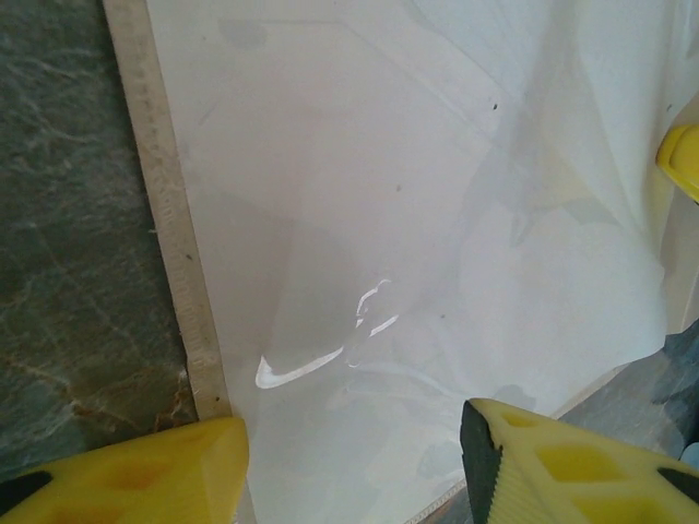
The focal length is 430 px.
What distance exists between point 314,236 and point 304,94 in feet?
0.083

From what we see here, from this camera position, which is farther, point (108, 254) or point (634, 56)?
point (634, 56)

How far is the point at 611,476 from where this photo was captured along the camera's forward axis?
2.49 inches

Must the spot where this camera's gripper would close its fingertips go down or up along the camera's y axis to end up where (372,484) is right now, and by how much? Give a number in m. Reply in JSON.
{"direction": "down", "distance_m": 0.027}

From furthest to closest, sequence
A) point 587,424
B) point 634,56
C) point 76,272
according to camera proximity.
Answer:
point 587,424 > point 634,56 > point 76,272

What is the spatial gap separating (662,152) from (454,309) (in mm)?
108

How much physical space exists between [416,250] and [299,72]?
0.047 m

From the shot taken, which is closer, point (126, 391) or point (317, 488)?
point (126, 391)

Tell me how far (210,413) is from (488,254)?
0.079 meters

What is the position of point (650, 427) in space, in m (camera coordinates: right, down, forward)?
(0.209, 0.112, 0.290)

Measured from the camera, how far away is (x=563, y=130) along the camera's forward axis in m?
0.117

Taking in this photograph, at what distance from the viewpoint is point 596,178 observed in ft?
0.444

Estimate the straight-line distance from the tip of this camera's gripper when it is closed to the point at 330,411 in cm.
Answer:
0.8

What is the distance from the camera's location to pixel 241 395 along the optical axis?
8.6 centimetres

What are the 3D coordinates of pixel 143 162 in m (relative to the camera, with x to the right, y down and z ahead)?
(-0.031, -0.016, 0.067)

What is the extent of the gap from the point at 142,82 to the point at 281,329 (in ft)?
0.160

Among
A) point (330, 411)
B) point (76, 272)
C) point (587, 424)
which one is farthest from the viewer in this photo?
point (587, 424)

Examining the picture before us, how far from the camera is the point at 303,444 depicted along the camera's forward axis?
99mm

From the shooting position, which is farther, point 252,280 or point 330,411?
point 330,411

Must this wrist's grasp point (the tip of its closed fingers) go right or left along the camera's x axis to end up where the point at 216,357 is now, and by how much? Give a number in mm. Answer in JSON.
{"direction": "left", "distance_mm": 25}

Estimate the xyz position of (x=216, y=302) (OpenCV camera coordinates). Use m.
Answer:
(-0.023, 0.007, 0.076)

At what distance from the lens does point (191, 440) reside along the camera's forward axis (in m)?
0.076

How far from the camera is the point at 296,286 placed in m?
0.084

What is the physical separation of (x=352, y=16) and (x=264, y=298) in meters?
0.052

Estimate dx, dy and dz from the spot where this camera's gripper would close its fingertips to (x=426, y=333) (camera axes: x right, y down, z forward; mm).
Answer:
(20, -16, 18)

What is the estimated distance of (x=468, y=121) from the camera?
9.6 centimetres

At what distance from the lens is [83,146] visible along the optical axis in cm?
6.2
